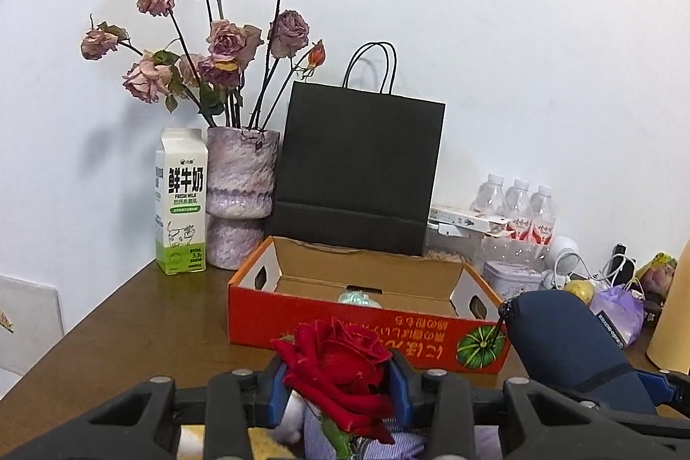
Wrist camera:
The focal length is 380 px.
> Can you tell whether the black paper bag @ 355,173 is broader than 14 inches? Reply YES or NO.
NO
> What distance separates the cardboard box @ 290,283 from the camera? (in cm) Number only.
60.1
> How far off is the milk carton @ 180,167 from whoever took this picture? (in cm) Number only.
52.8
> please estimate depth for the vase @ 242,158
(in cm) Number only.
56.3
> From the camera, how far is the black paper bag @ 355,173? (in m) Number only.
0.592
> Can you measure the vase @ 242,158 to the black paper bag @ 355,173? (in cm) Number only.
18.1
